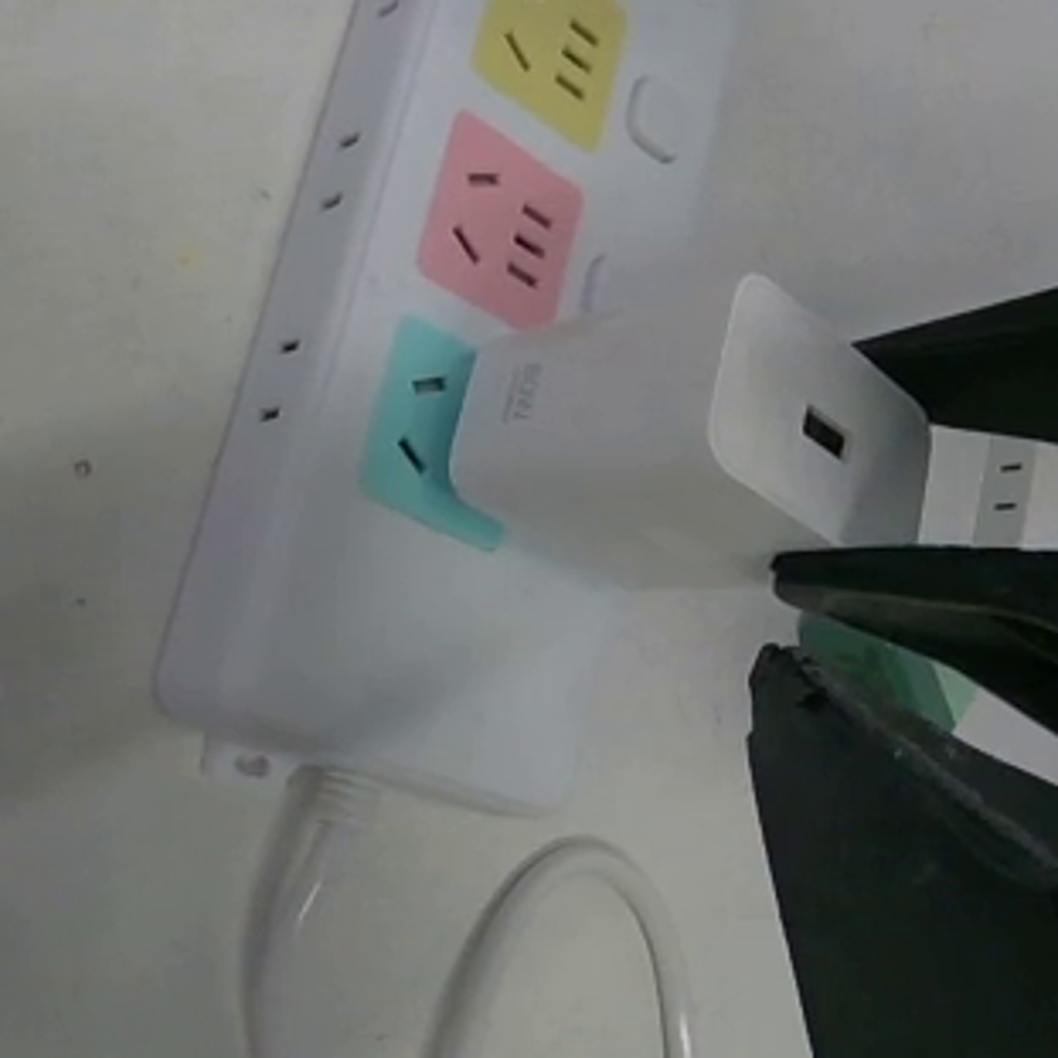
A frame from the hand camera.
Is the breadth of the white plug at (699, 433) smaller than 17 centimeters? yes
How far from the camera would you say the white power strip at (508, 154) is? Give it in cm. approx. 25.2 centimeters
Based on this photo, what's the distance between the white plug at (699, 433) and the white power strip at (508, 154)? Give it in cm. approx. 9.1 centimeters
